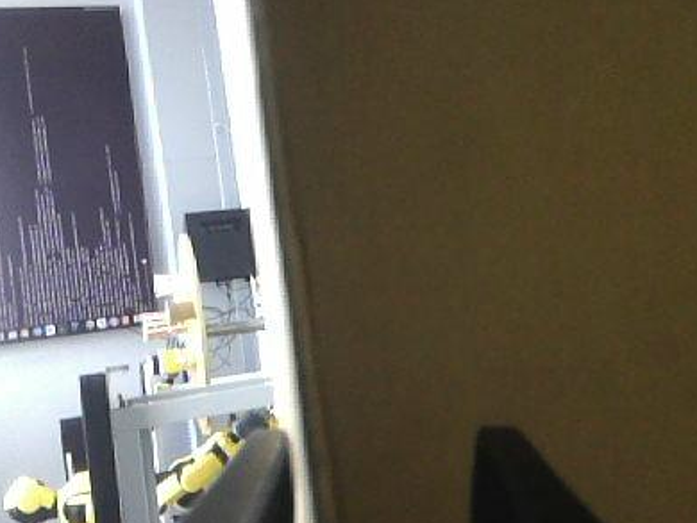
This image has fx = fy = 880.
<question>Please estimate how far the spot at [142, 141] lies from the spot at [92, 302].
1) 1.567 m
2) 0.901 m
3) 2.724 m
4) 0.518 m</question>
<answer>2</answer>
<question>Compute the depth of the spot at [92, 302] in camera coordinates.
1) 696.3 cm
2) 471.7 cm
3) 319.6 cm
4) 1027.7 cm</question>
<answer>2</answer>
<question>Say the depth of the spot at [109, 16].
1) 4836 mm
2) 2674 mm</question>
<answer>1</answer>
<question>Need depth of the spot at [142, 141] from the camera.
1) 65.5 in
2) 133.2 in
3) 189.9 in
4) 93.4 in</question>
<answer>3</answer>
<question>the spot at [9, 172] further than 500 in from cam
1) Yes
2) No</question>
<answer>2</answer>
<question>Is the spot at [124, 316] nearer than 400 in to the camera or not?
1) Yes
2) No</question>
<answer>1</answer>
